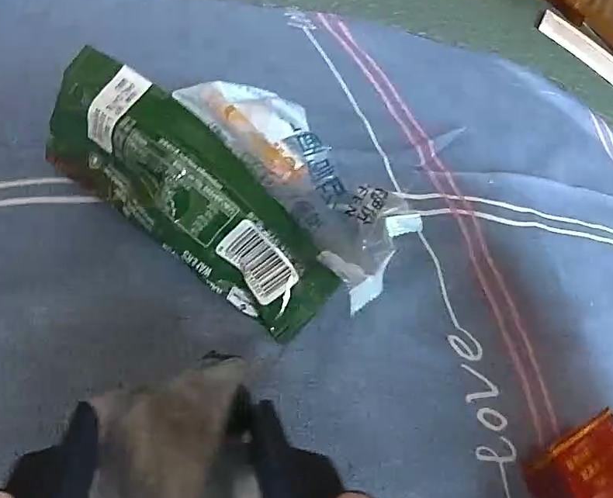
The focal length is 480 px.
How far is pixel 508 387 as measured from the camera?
0.205 metres

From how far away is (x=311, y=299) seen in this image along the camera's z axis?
0.604ft

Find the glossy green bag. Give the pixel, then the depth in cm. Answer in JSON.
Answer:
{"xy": [183, 193], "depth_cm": 17.0}

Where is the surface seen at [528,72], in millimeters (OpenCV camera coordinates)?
(296, -223, 534)

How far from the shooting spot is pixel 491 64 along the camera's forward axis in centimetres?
50.4

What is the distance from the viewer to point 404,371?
19.1cm

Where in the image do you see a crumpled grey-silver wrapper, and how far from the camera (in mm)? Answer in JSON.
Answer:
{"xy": [177, 481], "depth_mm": 100}

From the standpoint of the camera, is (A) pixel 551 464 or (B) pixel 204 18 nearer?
(A) pixel 551 464

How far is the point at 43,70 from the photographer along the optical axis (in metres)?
0.258

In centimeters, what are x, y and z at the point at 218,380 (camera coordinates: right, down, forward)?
(-2.1, 3.3, 11.5)

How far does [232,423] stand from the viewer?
109 millimetres

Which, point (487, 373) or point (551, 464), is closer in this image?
point (551, 464)

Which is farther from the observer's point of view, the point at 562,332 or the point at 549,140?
the point at 549,140

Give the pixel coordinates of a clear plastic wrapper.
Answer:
(309,170)

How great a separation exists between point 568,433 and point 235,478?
0.601 feet

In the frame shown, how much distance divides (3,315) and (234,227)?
0.093 meters

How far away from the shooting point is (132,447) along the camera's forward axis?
0.335 feet

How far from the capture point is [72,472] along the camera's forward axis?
7.5 cm

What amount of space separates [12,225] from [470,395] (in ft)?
0.695

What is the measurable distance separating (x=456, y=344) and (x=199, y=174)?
135mm
